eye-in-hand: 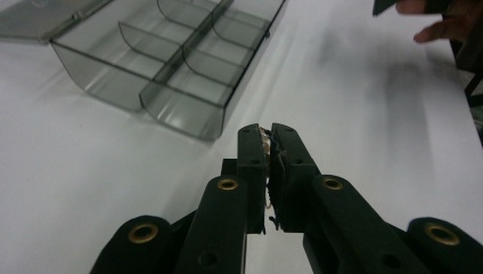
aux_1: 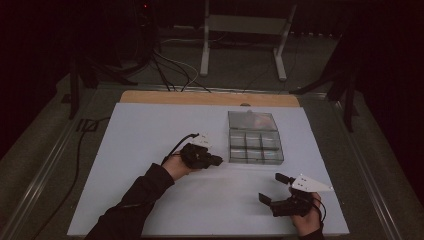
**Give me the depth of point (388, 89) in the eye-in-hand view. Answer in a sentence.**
I'd estimate 25.1 cm.

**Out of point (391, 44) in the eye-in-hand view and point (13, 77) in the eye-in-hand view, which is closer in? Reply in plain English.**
Point (13, 77) in the eye-in-hand view, by the look of it.

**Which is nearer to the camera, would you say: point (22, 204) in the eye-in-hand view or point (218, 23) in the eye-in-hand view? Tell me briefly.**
Should be point (22, 204) in the eye-in-hand view.

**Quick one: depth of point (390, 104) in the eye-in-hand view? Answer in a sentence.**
I'd estimate 23.9 cm.

